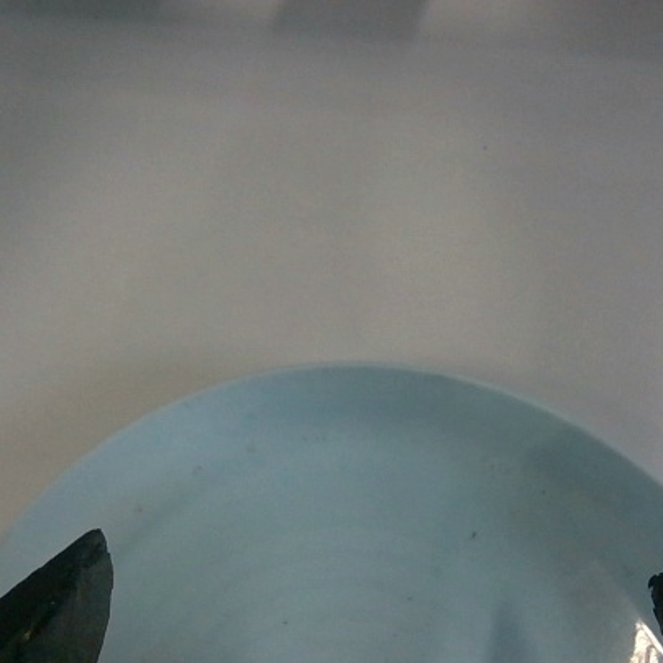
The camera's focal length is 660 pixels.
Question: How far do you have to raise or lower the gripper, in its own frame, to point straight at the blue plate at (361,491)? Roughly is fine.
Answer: down by 3 cm

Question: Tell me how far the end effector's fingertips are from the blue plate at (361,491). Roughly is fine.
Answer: 6 cm

